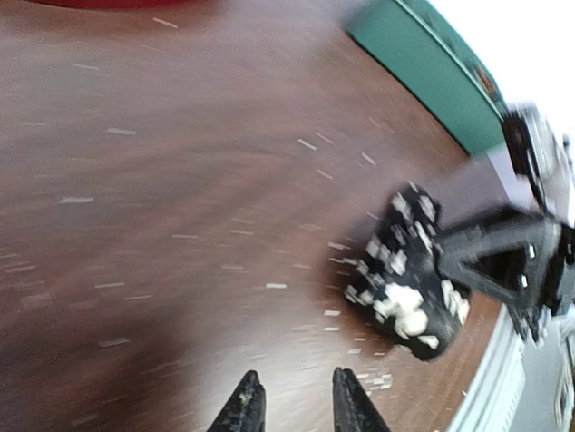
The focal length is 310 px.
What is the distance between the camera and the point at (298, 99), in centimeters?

about 24.0 cm

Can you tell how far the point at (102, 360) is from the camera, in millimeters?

about 109 mm

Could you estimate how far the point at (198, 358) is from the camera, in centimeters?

about 13.3 cm

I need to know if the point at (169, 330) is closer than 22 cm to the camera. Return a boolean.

true

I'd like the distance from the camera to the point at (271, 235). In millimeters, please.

about 181 mm

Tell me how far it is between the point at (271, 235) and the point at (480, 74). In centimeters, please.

about 55.6 cm

